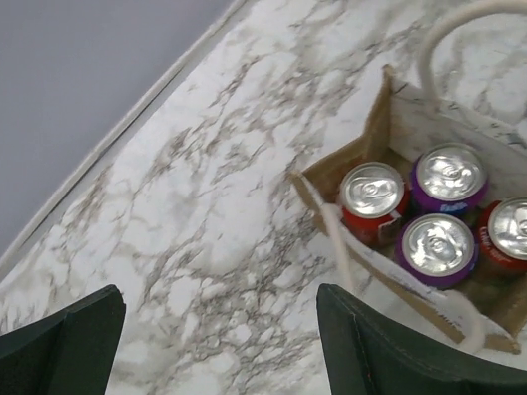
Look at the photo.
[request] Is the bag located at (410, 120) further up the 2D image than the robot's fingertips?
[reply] Yes.
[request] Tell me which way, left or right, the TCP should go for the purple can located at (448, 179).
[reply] Right.
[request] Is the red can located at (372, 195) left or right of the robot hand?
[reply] Right.
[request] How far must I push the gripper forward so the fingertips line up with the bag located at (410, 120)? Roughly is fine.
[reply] About 25 cm.
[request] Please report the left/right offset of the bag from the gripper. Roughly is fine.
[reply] 18 cm right.
